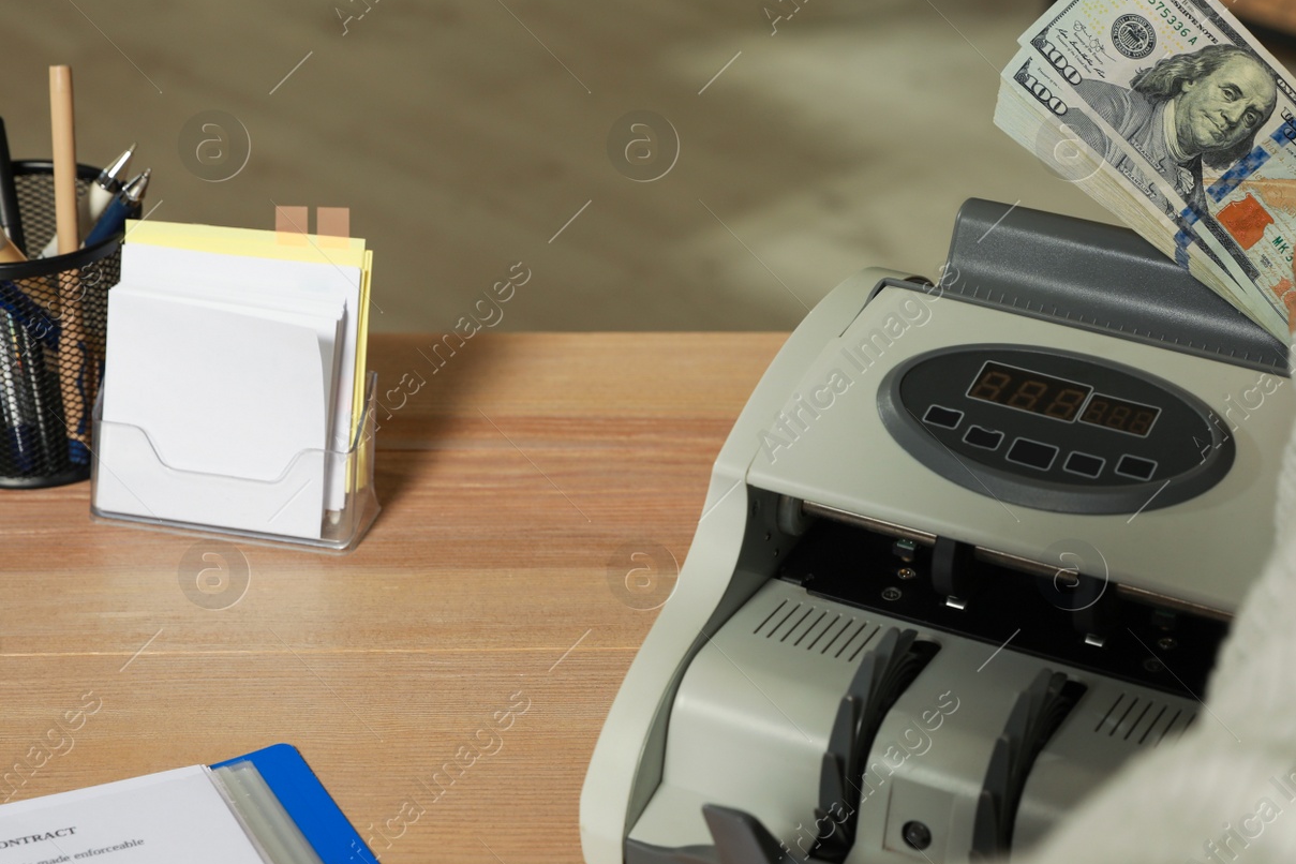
The camera sees the control button panel at a depth of 837 millimeters.
As far as I can tell, the one hundred dollar bill near (1188, 108) is 922 millimeters from the camera.
The z-distance from the camera to the gray plastic machine casing is 810 millimeters.
The distance of the control button panel near (1054, 429) from the surface at (1161, 414) is about 39 millimeters.
The camera depth at the surface at (69, 407) is 938 millimeters.
As the crow flies, the gray plastic machine casing near (909, 497) to the one hundred dollar bill near (1188, 108) is 209 millimeters.
